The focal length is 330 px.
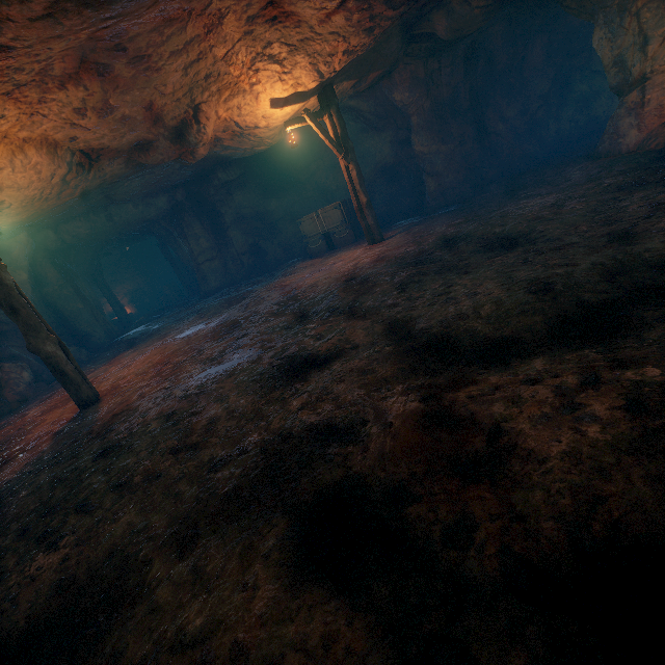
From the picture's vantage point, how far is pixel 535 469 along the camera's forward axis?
1.53m

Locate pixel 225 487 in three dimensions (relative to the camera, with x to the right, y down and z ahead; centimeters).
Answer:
(-77, 112, 240)

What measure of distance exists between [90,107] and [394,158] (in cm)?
1149

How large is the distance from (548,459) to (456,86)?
14456mm

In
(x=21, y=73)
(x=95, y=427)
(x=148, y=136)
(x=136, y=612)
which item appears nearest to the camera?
(x=136, y=612)

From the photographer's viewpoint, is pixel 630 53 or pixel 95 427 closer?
pixel 95 427

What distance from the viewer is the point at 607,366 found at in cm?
195

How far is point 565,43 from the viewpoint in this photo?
42.2 ft

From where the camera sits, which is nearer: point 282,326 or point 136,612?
point 136,612

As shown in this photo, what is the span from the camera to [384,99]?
42.2 ft

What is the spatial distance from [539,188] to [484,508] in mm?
9866

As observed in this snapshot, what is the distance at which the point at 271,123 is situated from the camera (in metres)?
10.3

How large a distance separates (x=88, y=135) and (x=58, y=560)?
9183mm

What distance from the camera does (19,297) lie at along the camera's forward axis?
5672mm

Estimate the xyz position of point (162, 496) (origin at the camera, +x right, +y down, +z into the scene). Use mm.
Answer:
(-1330, 1281, 2604)

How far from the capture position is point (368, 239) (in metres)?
11.0

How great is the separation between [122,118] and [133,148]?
4.92 ft

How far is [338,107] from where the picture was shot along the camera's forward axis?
977 centimetres

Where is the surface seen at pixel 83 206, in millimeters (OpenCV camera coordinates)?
(-9654, -4897, 12898)

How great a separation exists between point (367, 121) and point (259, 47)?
7.56 m

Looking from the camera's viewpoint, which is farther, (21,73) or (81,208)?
(81,208)

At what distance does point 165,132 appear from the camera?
8992 mm

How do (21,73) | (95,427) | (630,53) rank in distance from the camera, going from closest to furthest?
(95,427) < (21,73) < (630,53)
